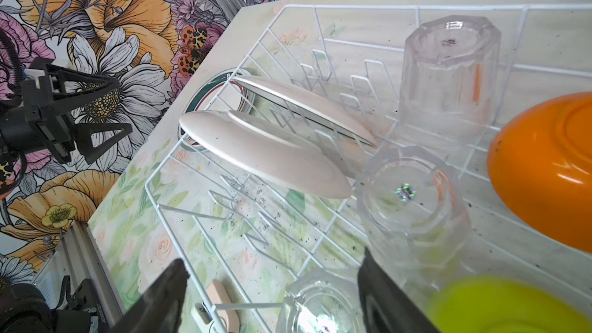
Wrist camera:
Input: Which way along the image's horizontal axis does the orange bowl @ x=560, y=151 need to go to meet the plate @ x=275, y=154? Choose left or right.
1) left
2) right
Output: 1) left
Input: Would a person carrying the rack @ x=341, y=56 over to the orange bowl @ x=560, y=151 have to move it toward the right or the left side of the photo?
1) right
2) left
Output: 1) right
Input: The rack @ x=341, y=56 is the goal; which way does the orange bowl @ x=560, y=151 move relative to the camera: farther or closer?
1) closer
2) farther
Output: 2) farther
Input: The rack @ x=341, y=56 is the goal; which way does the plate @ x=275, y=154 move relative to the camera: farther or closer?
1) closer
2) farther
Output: 2) farther
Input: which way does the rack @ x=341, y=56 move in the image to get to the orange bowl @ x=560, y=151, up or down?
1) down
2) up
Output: 1) down
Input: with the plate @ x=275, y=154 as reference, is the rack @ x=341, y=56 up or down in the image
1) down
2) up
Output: 2) up
